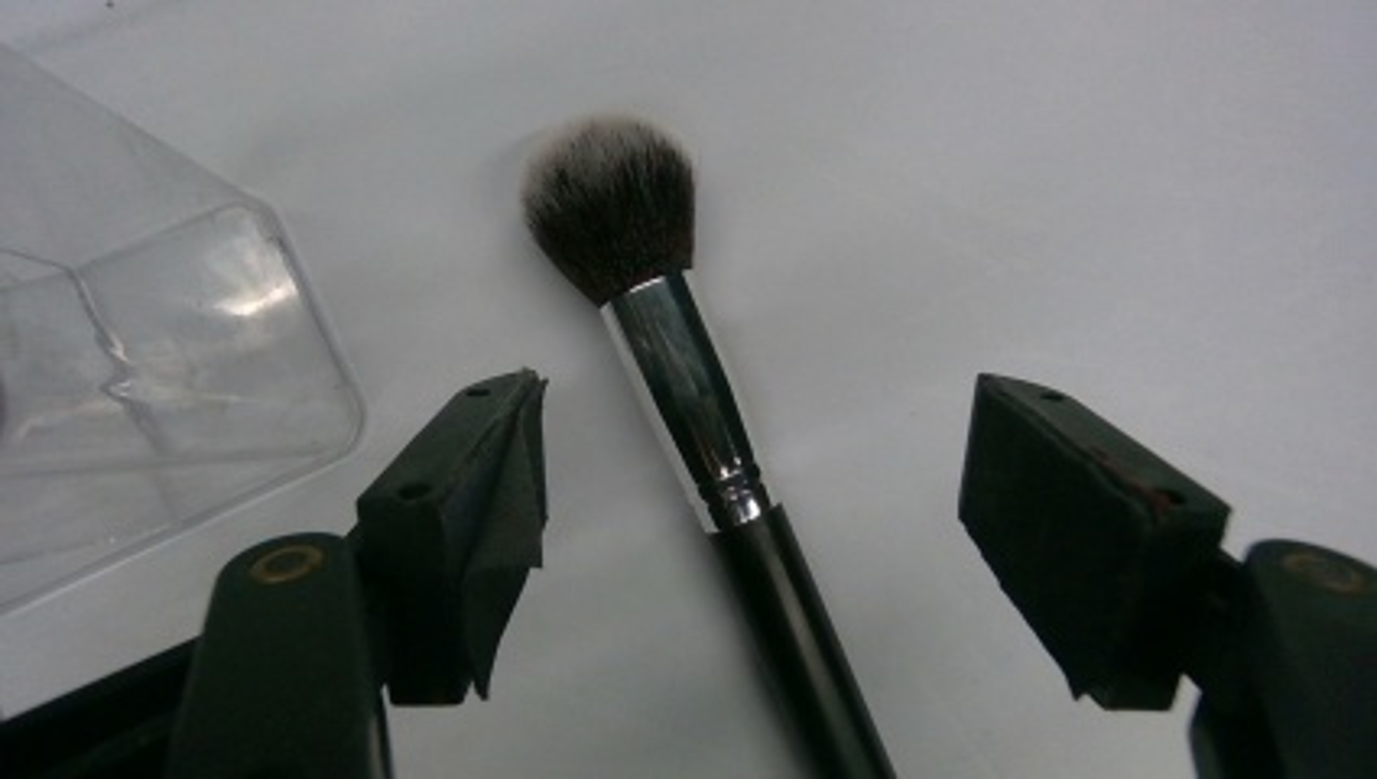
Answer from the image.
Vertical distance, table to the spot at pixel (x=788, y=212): 0.0 cm
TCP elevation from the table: 4.3 cm
